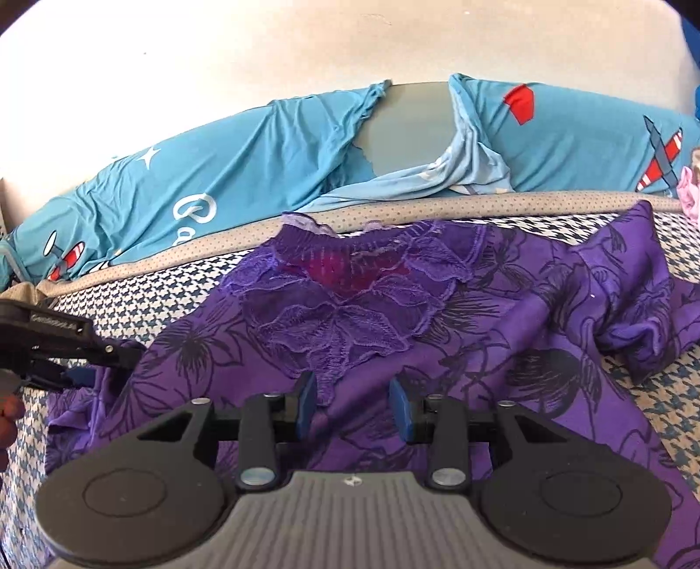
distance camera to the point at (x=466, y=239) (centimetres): 28.3
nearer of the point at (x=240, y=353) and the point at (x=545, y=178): point at (x=240, y=353)
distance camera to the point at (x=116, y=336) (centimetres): 33.0
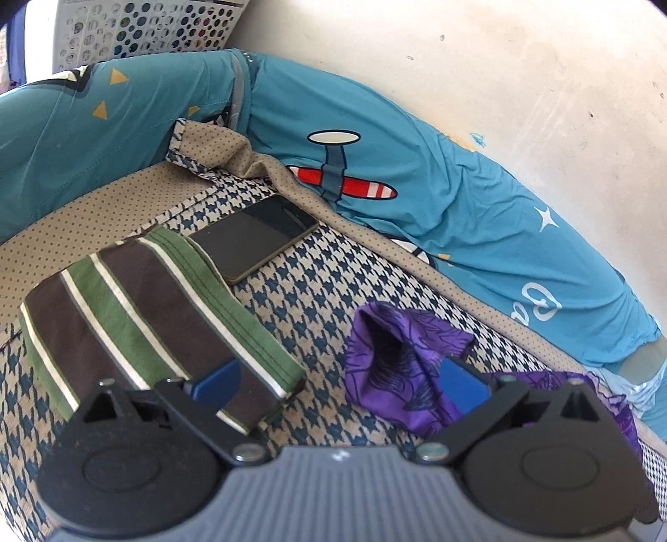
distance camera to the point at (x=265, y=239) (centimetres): 34.5
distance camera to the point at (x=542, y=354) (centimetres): 40.4
